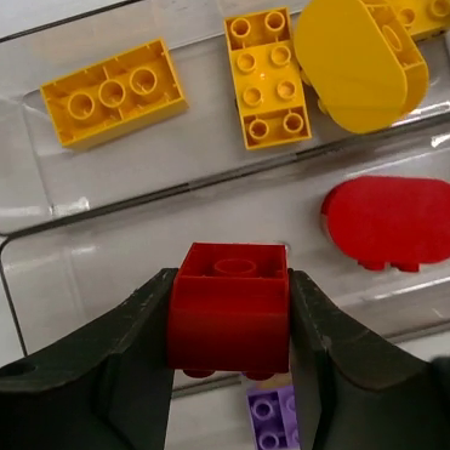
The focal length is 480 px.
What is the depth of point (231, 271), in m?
0.150
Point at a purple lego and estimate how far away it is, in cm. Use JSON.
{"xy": [272, 408], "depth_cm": 22.5}
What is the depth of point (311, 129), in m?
0.240
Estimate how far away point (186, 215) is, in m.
0.246
